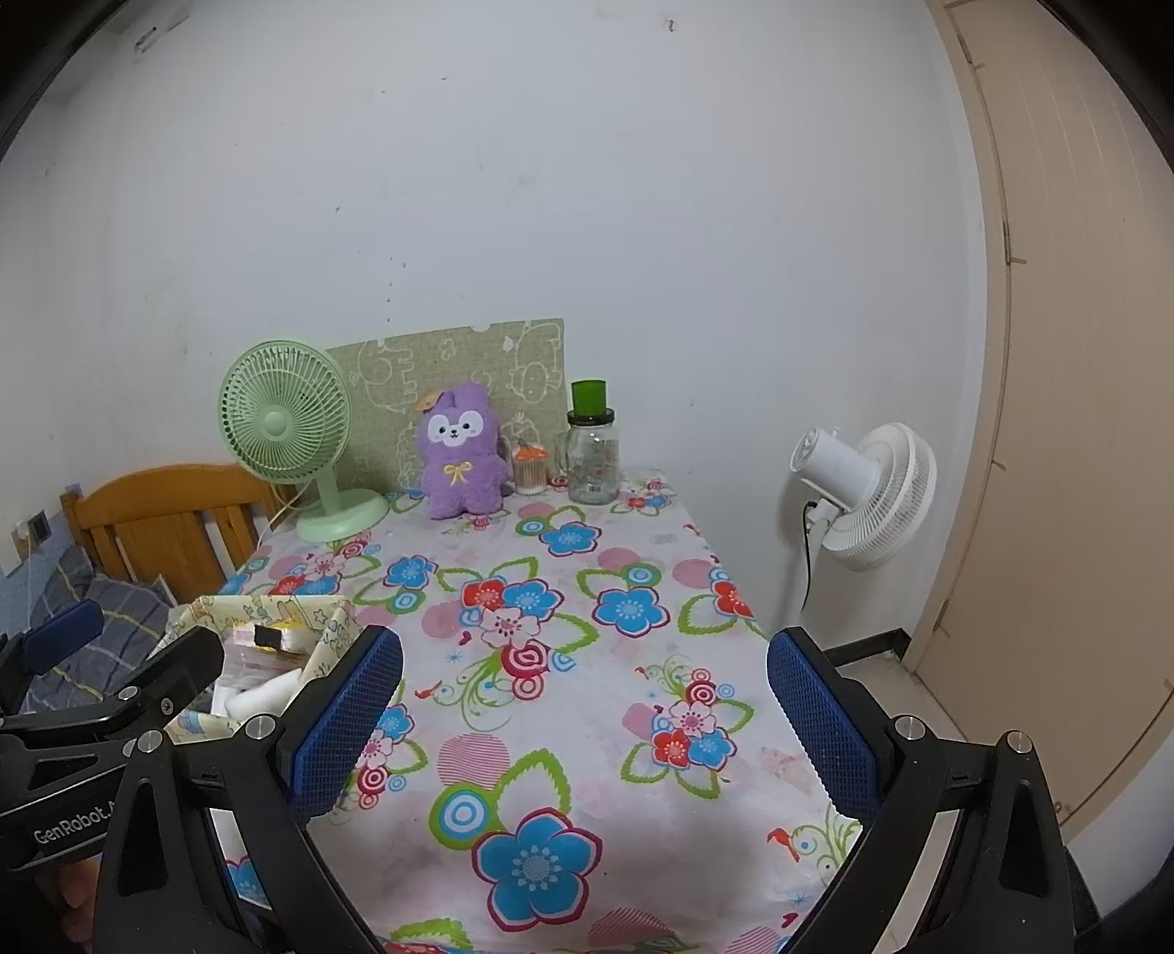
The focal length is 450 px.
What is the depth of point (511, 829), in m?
0.247
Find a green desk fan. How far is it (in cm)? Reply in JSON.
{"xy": [283, 395], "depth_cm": 50.5}
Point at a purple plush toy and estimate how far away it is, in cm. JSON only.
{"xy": [467, 475], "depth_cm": 67.1}
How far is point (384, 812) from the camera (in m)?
0.251
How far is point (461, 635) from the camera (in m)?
0.439
